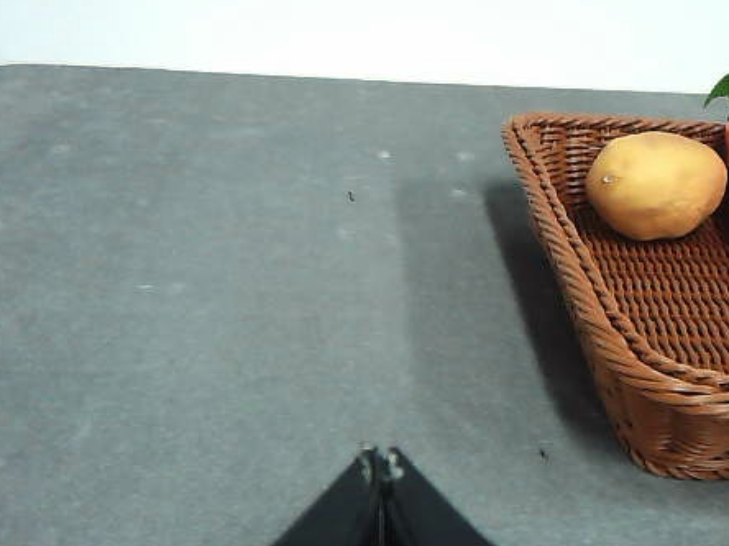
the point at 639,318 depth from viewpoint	37 cm
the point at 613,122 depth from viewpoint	47 cm
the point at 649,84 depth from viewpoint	76 cm
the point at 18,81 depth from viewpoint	66 cm
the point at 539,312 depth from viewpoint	39 cm
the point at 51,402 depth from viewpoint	31 cm
